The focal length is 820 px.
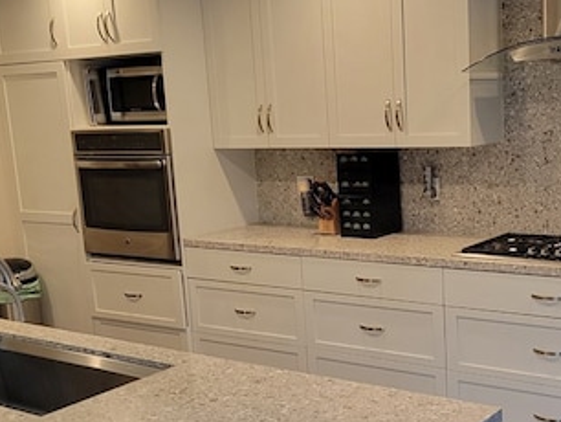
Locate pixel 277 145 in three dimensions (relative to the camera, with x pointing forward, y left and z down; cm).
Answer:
(415, 1, -32)

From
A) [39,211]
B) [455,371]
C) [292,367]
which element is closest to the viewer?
[455,371]

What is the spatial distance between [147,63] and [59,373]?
7.85 ft

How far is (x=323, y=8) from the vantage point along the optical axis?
383cm

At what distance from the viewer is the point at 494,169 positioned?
12.2 feet

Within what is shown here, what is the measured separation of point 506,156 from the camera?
367 centimetres

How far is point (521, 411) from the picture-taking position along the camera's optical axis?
3.18m

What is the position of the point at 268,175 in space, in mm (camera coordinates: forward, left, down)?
(4607, 59, -196)

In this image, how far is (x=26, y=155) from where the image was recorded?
4868 mm

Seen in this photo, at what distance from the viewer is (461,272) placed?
3265 mm

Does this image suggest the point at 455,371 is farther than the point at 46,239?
No

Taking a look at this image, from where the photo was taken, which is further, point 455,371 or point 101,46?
point 101,46

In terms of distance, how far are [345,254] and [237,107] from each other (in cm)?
109

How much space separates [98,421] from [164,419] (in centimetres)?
14

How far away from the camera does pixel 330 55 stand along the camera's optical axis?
151 inches

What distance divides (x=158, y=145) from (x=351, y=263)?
1231 mm

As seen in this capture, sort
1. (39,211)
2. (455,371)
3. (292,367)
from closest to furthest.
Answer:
1. (455,371)
2. (292,367)
3. (39,211)

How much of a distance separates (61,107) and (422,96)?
2.09m

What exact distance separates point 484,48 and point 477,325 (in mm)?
1193

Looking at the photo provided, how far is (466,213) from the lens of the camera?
3.83 meters

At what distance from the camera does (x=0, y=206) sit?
502cm

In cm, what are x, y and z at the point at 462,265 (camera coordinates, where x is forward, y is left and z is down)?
(325, -74, 22)
